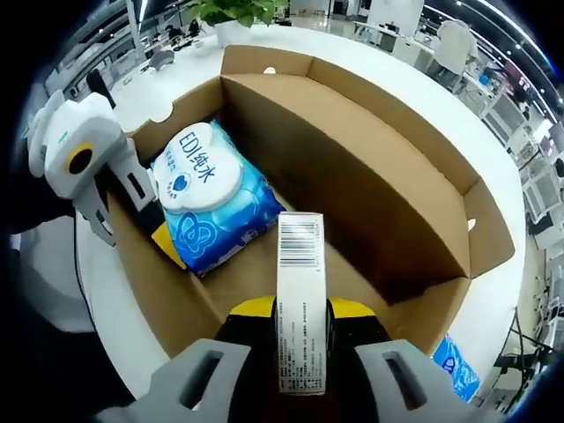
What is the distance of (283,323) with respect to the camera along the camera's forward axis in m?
0.092

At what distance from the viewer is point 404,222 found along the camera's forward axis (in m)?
0.104

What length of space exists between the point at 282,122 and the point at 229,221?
0.288 ft

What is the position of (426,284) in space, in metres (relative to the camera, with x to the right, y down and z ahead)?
(0.099, 0.052, 0.109)

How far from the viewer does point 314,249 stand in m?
0.112

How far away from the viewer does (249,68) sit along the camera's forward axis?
0.168 m

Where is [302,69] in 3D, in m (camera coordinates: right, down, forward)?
(0.009, -0.225, 0.219)

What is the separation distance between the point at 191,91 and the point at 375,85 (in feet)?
0.735

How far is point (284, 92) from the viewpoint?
0.146m

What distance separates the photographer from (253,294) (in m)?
0.153

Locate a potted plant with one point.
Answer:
(238,9)

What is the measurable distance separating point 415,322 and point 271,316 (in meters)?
0.094

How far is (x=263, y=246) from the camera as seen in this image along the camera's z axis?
172 mm

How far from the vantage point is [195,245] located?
12.1 centimetres

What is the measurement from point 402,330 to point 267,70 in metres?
0.308

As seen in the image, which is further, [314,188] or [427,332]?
[314,188]

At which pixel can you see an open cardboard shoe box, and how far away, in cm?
(352,167), 11.3 cm

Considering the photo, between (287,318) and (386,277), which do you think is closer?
(287,318)
